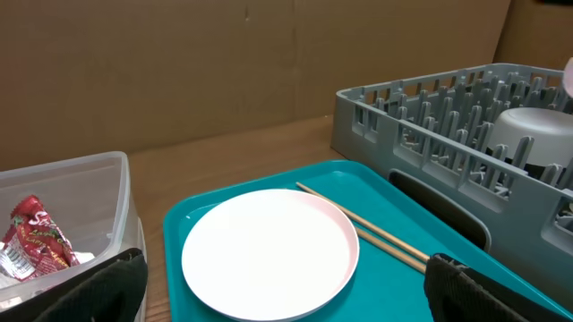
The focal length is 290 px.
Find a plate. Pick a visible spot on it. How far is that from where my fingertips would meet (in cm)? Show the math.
Where the fingertips would meet: at (284, 264), depth ~ 9.5 cm
Plate: at (268, 250), depth ~ 32.1 cm
Ahead = object depth - fingertip depth = 32.1 - 9.5 = 22.6 cm
Right of the fingertips ~ -2.1 cm
Down from the fingertips ~ 6.5 cm
Total distance = sqrt(ahead**2 + right**2 + down**2) = sqrt(22.6**2 + (-2.1)**2 + 6.5**2) = 23.6 cm
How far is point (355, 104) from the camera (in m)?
0.468
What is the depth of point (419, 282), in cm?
28.6
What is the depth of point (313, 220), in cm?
35.6
